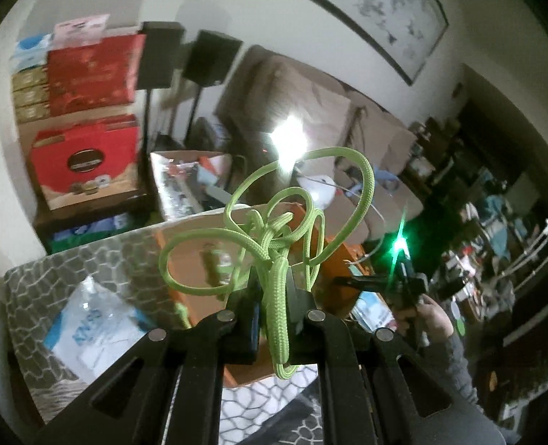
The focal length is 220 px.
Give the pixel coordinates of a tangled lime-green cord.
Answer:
(275, 237)

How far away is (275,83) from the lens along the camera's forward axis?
0.859 metres

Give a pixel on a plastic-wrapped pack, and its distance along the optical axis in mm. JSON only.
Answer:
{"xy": [95, 330], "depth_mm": 226}

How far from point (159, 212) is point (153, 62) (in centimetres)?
48.4

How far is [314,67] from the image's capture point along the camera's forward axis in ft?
3.199

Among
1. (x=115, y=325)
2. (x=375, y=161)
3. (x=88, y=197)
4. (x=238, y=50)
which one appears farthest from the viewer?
(x=375, y=161)

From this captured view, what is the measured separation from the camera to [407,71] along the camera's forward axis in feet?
4.671

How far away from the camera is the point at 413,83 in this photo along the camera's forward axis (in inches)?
62.69

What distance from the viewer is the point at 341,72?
118.9 centimetres

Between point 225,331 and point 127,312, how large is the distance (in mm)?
309

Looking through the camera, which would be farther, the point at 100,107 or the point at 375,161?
the point at 375,161

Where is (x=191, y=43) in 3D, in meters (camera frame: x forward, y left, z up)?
(0.621, 0.324, 0.712)

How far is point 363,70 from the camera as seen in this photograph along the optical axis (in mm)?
1243

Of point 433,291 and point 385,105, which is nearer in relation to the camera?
point 433,291

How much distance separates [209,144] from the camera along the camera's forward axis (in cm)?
98.9

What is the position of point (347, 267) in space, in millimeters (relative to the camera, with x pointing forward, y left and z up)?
(407, -141, -87)

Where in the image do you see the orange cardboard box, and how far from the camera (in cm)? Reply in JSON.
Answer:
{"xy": [199, 258], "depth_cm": 39.5}

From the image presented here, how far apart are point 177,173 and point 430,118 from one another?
10.722 feet

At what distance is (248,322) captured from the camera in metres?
0.080

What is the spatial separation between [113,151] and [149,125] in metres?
0.548
